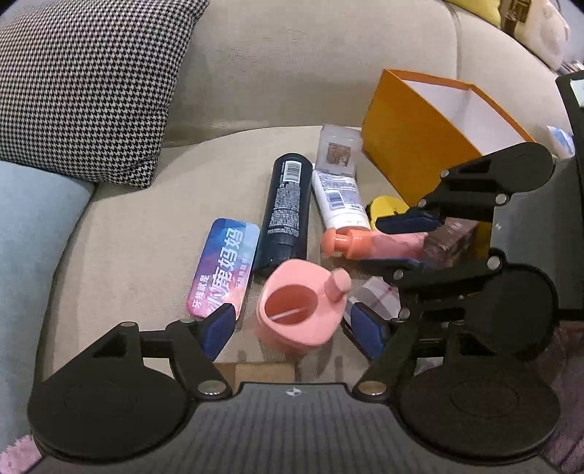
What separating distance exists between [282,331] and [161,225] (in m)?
0.184

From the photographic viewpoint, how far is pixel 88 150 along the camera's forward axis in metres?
0.217

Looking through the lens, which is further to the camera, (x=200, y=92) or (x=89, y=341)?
(x=200, y=92)

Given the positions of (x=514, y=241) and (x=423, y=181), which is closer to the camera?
(x=514, y=241)

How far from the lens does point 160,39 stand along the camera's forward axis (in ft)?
0.655

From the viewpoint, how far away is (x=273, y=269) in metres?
0.196

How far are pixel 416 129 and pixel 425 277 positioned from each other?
0.620ft

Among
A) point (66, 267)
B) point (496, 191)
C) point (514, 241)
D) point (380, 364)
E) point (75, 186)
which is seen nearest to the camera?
point (380, 364)

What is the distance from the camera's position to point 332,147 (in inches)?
10.45

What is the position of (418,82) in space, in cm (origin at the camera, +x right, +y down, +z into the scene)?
(16.2, -20.9, 27.9)

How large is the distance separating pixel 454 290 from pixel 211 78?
36.1 centimetres

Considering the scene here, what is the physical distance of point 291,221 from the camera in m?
0.215

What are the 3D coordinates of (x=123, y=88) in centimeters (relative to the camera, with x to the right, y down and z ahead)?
(-17.9, -16.1, 20.4)

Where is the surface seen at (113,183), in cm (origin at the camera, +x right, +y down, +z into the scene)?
(-21.1, -6.8, 25.6)

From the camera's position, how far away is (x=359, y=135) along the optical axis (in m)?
0.263

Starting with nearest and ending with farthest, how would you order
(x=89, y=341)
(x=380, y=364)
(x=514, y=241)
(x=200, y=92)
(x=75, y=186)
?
(x=380, y=364) → (x=514, y=241) → (x=89, y=341) → (x=75, y=186) → (x=200, y=92)

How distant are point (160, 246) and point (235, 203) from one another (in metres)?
0.086

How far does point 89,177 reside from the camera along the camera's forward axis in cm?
23.6

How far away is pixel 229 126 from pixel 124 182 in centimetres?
16.9

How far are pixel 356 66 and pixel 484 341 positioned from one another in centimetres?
40.3

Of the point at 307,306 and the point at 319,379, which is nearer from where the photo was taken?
the point at 307,306

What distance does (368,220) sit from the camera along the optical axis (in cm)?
24.5

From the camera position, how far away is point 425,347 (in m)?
0.079
